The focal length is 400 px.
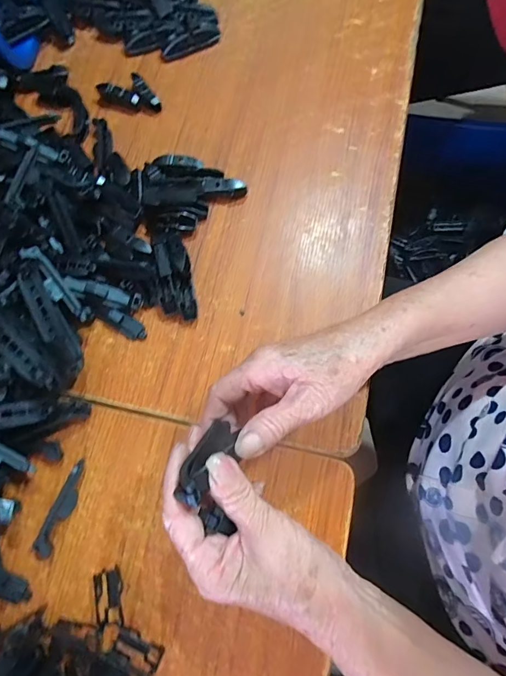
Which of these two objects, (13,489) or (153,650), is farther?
(13,489)

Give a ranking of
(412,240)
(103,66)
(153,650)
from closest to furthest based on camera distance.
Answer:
(153,650)
(103,66)
(412,240)

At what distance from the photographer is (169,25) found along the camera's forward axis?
446 mm

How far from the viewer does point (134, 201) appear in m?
0.382

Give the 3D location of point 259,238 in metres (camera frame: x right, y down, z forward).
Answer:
(0.006, -0.100, 0.396)

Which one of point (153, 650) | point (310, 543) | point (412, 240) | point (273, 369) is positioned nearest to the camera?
point (310, 543)

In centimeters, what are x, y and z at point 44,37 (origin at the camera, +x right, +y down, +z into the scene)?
(-24.7, -35.5, 45.9)

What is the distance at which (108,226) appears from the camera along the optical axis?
391mm

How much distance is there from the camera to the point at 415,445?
0.454 m

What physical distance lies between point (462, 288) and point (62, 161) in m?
0.390

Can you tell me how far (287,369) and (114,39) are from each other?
1.529ft

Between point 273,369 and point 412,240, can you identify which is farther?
point 412,240

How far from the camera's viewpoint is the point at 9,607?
32.1 cm

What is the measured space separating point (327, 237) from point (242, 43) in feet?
0.885

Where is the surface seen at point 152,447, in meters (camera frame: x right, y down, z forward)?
(-0.087, 0.095, 0.347)

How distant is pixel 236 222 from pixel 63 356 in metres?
0.208

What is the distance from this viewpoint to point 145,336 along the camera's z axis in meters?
0.370

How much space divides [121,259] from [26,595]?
28.8 cm

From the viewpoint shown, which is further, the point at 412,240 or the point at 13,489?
the point at 412,240

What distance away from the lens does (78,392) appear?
35.9 centimetres

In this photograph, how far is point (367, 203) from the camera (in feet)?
1.311

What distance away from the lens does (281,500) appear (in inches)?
13.18

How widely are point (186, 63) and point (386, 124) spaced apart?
0.240 metres
